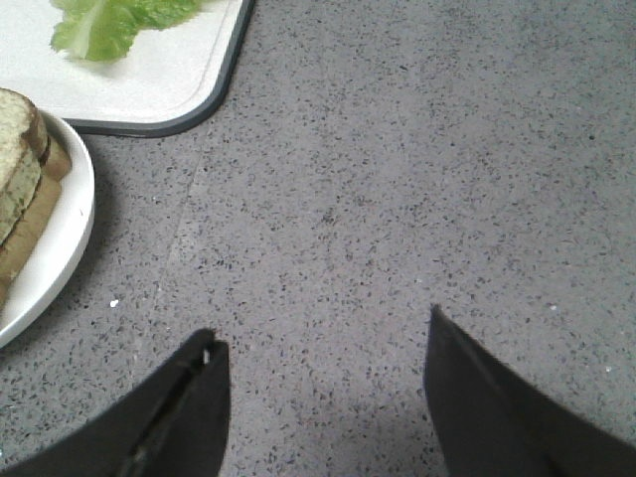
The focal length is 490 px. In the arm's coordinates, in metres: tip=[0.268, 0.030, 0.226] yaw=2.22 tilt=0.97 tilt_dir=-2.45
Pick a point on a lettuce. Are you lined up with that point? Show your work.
Lettuce: at (97, 30)
Going straight down, the gripper lands at: (344, 453)
Gap right in the picture ≈ -0.154 m
Gap up in the picture ≈ 0.260 m
Picture right, in the arm's axes = (cos(yaw), sin(yaw)) = (cos(2.22), sin(2.22)) = (-0.605, 0.797)
Picture up, in the arm's axes = (-sin(yaw), cos(yaw)) = (-0.797, -0.605)
Move = gap right * picture right + gap up * picture up = -0.154 * (-0.605, 0.797) + 0.260 * (-0.797, -0.605) = (-0.114, -0.280) m
Target = tip + move = (0.268, 0.030) + (-0.114, -0.280) = (0.154, -0.250) m
Distance to move = sqrt((-0.114)^2 + (-0.280)^2) = 0.302 m
Lined up (within 0.02 m)? 0.302 >= 0.02, so no
